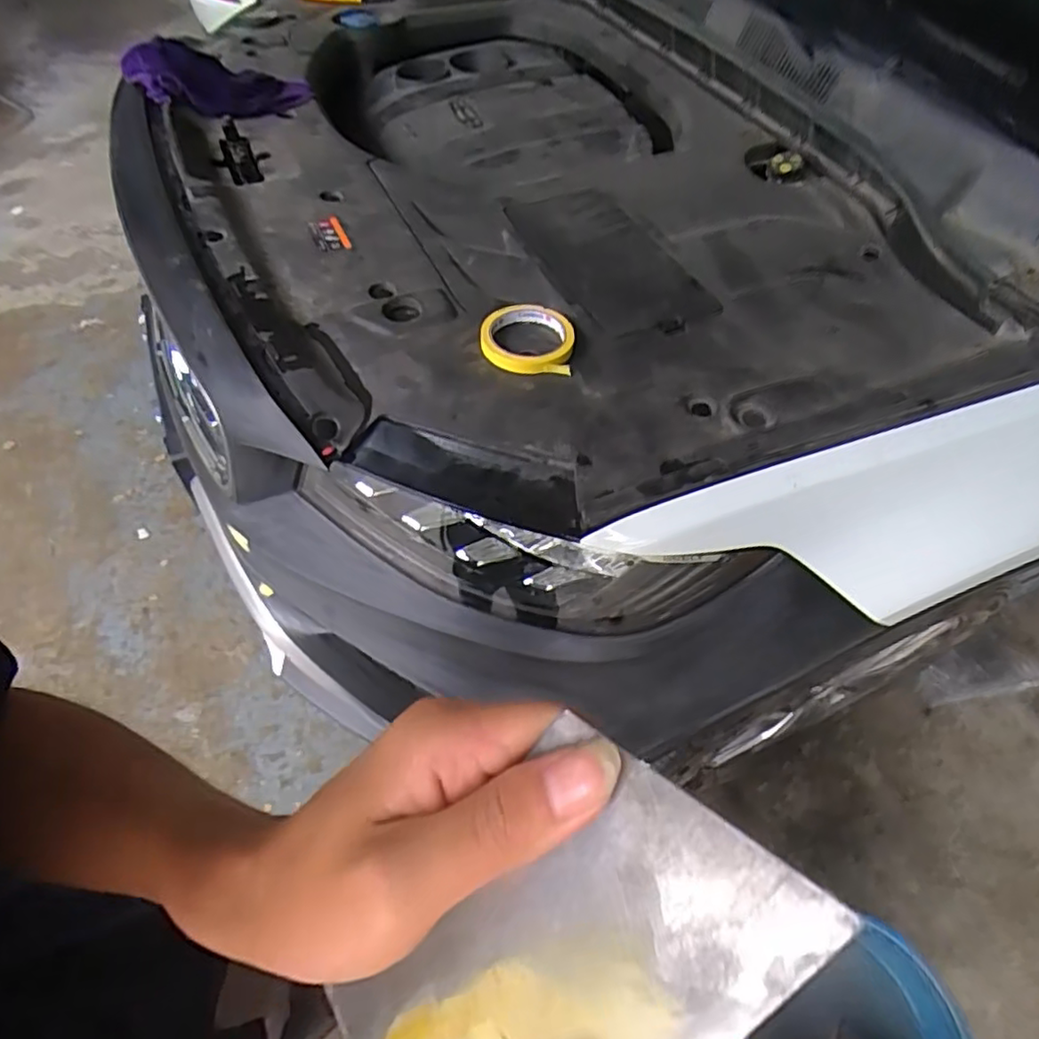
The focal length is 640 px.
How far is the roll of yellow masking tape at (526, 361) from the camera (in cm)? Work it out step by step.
Endpoints: (478, 339), (575, 339)
Real span ≈ 10.3 cm
Span in the image = 575 − 478 = 97 px
Distance = focal length × real span ÷ span in the image = 640 × 10.3 ÷ 97 = 68.0 cm
